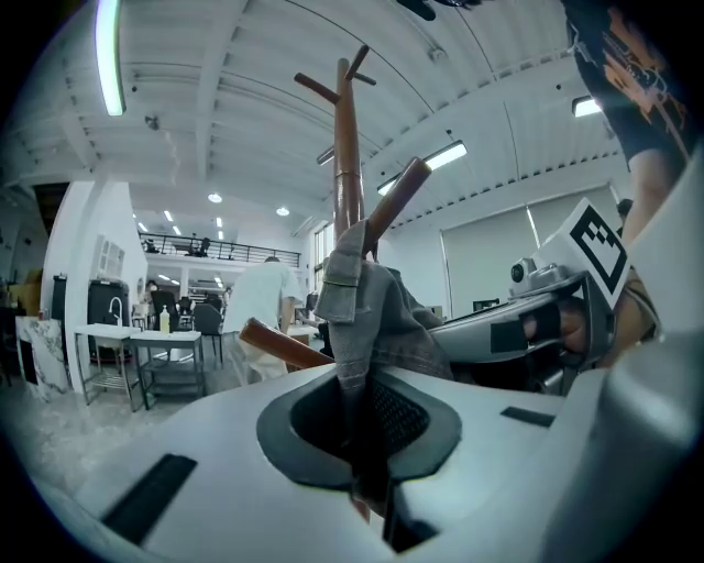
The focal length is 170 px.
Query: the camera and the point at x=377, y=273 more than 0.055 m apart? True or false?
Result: true
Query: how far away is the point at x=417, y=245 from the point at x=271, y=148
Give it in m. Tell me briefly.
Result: The distance is about 3.30 m.
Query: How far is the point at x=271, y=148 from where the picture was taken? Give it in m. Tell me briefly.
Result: About 1.58 m.
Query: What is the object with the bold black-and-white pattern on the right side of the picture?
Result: It is a square visual marker attached to a device.
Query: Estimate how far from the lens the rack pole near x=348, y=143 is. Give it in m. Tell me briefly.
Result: Somewhere near 0.17 m.
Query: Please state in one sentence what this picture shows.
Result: The picture shows a gripper holding a piece of grey fabric beside a brown wooden coat rack in a large, bright indoor space.
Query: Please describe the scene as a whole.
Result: A wide-angle view shows a gripper with dark jaws in the foreground, with grey fabric hanging at a brown wooden rack, and a second device bearing a black-and-white marker to the right. Behind them is a spacious white room with tables, chairs and a railed upper level. A person in a light-coloured top is visible in the background, and part of another person appears at the right.
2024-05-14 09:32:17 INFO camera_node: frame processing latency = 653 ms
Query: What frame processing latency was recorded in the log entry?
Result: The recorded frame processing latency was 653 ms.
